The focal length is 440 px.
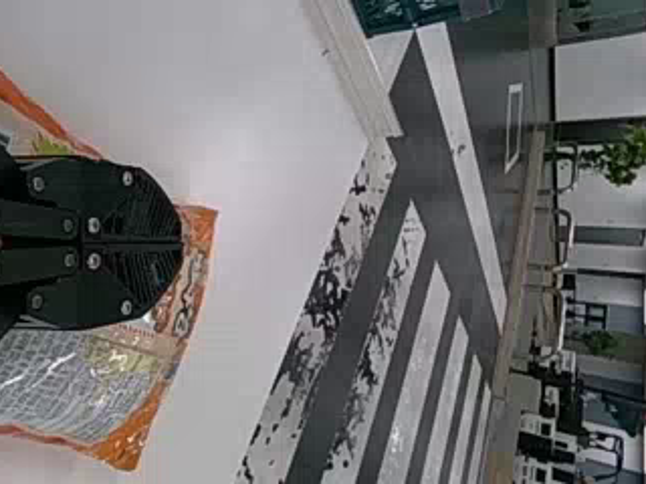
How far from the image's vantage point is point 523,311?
7022 millimetres

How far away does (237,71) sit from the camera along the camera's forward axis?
36.4 cm

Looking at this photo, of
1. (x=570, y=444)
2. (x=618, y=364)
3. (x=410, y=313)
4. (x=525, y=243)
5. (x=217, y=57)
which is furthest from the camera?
(x=618, y=364)

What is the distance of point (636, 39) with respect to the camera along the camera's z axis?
8.260 m

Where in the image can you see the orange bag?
(126, 428)

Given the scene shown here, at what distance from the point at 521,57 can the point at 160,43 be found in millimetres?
7092

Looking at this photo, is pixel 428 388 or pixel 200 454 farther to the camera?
pixel 428 388

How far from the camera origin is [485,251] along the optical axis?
191.20 inches

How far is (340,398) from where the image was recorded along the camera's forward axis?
216.9 centimetres

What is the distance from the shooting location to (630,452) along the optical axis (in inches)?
443.69

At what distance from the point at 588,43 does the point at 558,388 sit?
664.6 centimetres

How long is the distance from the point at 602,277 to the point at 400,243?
13145mm

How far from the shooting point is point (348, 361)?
7.273ft

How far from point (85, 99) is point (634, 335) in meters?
15.255

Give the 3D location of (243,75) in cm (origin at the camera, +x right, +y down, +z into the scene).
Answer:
(-6.8, -14.2, 37.1)

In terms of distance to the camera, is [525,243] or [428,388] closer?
[428,388]

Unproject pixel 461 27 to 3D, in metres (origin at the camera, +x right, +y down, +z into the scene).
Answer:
(1.136, -1.771, 3.594)

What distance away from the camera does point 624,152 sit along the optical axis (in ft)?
23.665
